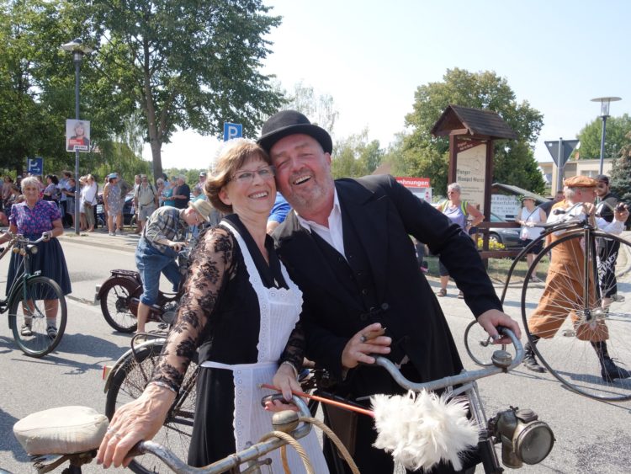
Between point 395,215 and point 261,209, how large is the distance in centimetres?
62

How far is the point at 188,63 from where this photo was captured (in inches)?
951

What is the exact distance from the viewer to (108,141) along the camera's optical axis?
125ft

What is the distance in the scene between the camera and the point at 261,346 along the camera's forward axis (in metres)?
2.00

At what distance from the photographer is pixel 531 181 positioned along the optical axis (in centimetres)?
4728

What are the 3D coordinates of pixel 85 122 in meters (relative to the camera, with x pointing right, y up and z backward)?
(-7.59, 3.78, -17.61)

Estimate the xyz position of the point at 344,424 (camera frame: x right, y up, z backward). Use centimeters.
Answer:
(12, -76, -217)

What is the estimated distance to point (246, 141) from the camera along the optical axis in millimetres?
2160

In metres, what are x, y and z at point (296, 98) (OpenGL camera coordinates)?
(-1.46, 10.62, -41.09)

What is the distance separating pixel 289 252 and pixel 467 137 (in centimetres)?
979

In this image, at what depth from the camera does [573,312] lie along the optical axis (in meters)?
4.91

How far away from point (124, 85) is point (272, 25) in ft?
25.3

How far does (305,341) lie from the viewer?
7.24ft

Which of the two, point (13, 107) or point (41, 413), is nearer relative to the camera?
point (41, 413)

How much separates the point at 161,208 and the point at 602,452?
518 cm

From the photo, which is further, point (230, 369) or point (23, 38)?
point (23, 38)

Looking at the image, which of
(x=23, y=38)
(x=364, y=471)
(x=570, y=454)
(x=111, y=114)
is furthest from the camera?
(x=23, y=38)

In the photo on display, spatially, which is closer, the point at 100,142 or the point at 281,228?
the point at 281,228

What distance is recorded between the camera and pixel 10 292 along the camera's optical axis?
635 centimetres

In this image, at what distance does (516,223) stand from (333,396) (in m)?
9.45

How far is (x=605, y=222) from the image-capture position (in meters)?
6.77

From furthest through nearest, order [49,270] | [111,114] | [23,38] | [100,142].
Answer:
[100,142] → [23,38] → [111,114] → [49,270]

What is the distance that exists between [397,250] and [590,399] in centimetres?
349
